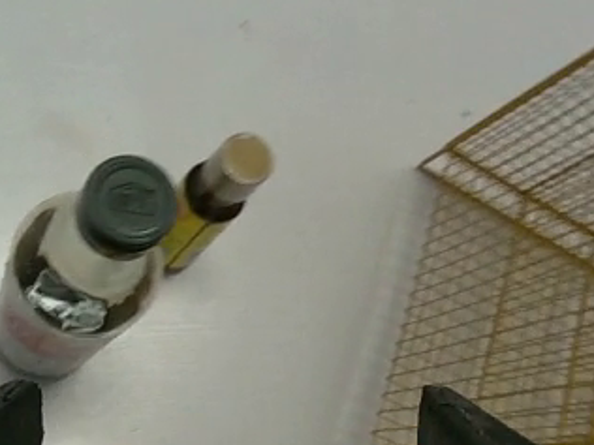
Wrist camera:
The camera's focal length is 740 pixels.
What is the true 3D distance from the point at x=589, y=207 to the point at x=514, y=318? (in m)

0.14m

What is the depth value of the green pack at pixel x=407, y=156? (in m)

Can't see any green pack

